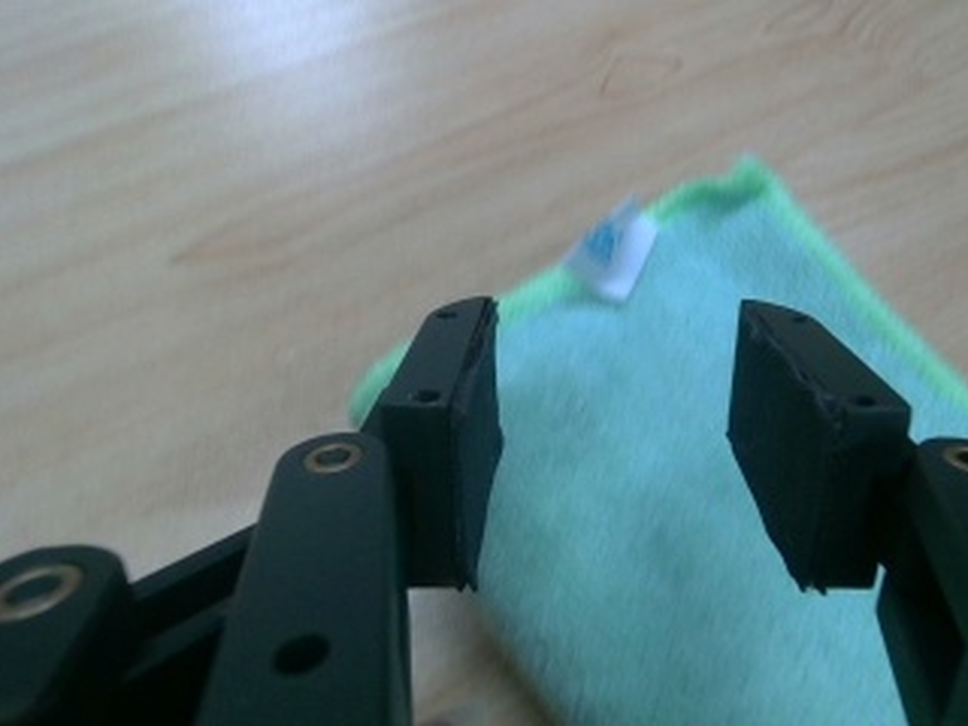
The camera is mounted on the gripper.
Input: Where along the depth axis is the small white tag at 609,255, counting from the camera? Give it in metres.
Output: Approximately 0.167 metres.
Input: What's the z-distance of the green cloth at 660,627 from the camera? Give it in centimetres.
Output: It's about 13.0 centimetres away.
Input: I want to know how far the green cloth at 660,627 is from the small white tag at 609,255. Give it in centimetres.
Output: It comes to 8.8 centimetres.
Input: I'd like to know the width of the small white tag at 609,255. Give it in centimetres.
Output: About 1.7 centimetres.
